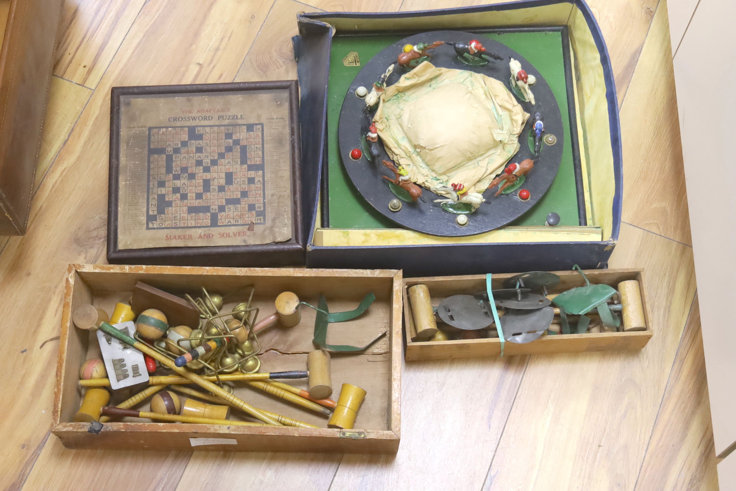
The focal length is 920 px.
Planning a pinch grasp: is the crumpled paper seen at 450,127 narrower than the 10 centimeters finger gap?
No

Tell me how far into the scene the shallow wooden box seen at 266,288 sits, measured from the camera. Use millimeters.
About 1109 millimeters

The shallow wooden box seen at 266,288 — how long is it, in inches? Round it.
About 15 inches

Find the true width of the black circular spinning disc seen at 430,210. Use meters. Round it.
About 0.27 meters

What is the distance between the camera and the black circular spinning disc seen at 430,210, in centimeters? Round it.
About 111 centimeters

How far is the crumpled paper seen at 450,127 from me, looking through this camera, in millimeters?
About 1096 millimeters

